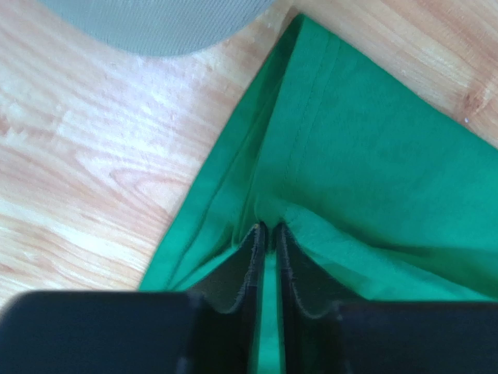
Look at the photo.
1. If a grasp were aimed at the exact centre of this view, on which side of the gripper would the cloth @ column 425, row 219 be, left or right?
right
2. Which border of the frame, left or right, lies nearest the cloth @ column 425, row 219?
right
